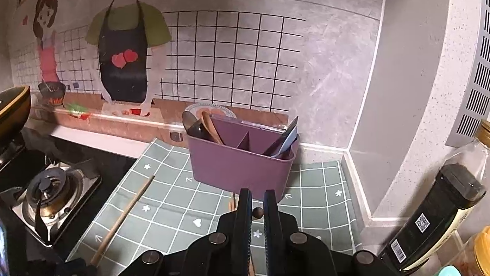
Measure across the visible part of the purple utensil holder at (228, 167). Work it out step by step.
Physical span ≈ 17.9 cm
Edge pixels: (188, 143), (289, 171)
Span in pixels = √((289 − 188)² + (171 − 143)²) = 105 px
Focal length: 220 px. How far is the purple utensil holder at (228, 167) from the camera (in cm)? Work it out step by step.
Distance = focal length × physical span / span in pixels = 220 × 17.9 / 105 = 37.5 cm
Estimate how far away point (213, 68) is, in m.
0.403
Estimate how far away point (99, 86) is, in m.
0.449
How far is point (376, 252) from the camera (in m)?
0.290
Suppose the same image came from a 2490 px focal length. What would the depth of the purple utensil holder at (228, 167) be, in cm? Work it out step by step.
Distance = focal length × physical span / span in pixels = 2490 × 17.9 / 105 = 424.5 cm
